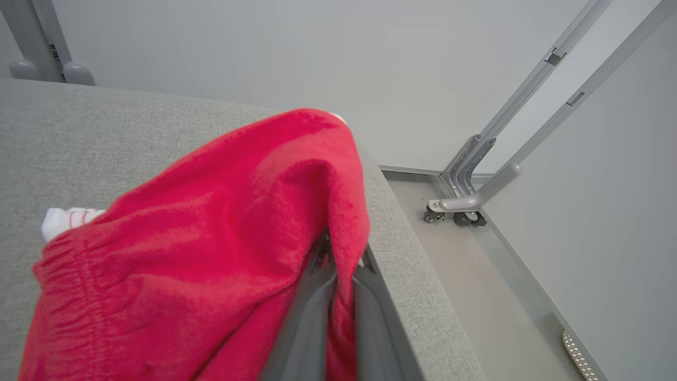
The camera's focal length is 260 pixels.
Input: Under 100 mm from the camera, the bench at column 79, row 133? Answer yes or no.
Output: No
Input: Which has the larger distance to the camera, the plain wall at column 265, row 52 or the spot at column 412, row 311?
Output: The plain wall at column 265, row 52
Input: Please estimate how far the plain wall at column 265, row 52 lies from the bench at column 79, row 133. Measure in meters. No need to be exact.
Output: 0.39 m
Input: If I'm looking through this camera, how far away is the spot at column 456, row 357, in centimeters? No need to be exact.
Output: 17 cm
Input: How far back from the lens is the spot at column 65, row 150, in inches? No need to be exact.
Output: 7 in
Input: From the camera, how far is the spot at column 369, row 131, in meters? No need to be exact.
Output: 0.67 m
